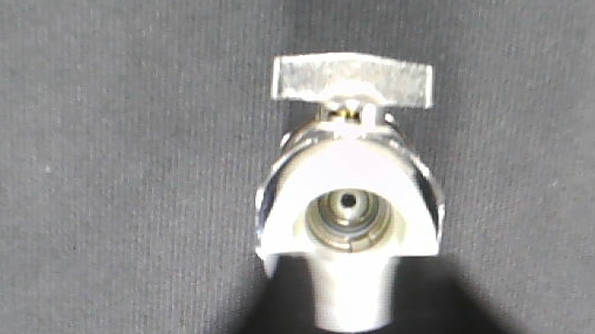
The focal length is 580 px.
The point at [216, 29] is 0 millimetres above the tabletop.
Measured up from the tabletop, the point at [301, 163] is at 109 millimetres.
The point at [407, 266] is 116 millimetres above the tabletop.
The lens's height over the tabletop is 225 millimetres.
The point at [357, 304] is 113 millimetres above the tabletop.
